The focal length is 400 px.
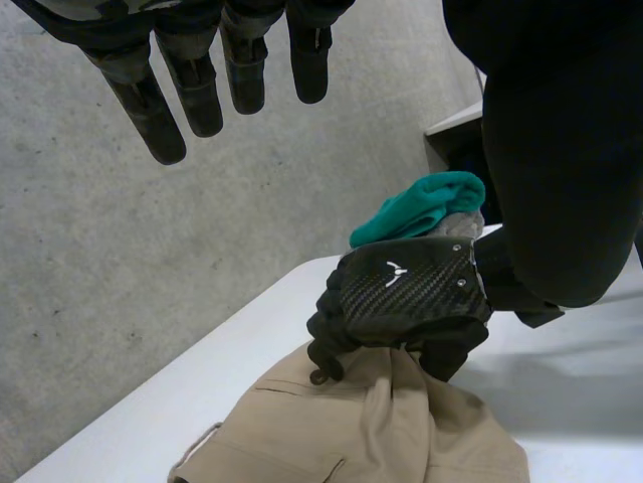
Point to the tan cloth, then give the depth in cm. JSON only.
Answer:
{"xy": [382, 434], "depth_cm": 28.3}

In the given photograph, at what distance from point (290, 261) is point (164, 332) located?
1.158 feet

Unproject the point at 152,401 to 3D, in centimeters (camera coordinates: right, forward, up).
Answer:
(-24.3, 55.9, -22.4)

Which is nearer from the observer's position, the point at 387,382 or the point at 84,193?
the point at 387,382

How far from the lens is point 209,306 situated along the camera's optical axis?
2.508 feet

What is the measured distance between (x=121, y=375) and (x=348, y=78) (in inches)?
42.24

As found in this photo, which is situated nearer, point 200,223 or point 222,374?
point 222,374

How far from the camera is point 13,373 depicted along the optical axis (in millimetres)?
521

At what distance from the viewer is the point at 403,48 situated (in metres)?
1.65

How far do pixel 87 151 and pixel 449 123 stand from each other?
1.41 metres

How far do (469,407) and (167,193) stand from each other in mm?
629

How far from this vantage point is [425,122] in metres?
1.71

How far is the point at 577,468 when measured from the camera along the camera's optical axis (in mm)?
237

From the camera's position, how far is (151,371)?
659 millimetres

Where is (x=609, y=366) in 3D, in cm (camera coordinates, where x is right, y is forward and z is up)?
(22.1, 30.2, -9.4)

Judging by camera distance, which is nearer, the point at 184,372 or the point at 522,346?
the point at 522,346

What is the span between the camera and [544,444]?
261 mm

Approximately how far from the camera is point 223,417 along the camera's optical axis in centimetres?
44.4
